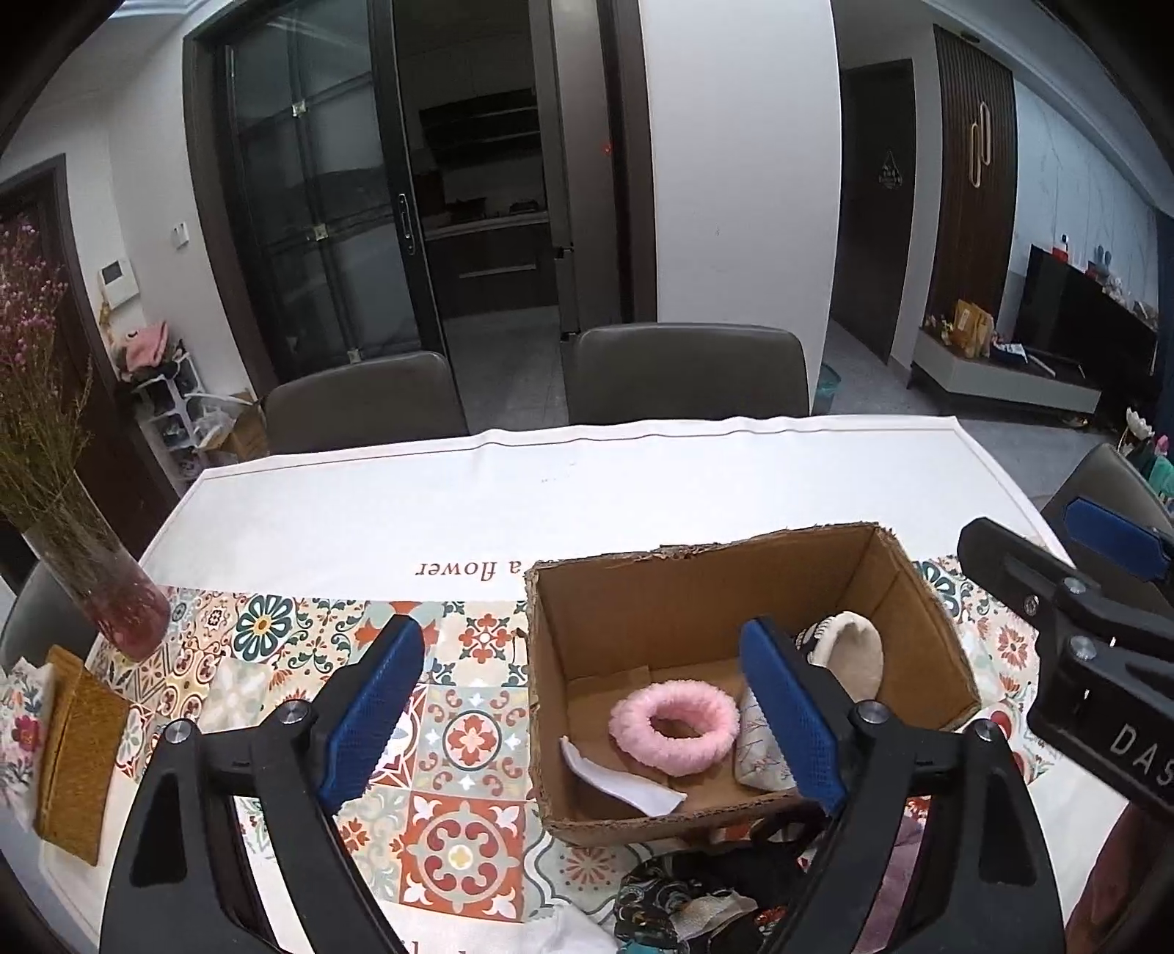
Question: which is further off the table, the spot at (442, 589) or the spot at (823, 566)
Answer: spot at (823, 566)

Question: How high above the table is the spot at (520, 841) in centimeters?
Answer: 0.0

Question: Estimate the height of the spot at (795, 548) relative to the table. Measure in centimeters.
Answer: 14.4

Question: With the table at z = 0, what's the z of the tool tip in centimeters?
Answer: 23.8

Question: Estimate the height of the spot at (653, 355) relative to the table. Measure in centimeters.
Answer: 7.6

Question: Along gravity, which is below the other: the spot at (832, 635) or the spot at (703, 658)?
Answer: spot at (703, 658)

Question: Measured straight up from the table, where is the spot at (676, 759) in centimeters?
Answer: 5.7

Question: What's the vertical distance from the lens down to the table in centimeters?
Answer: 35.0

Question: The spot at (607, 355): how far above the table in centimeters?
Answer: 7.9

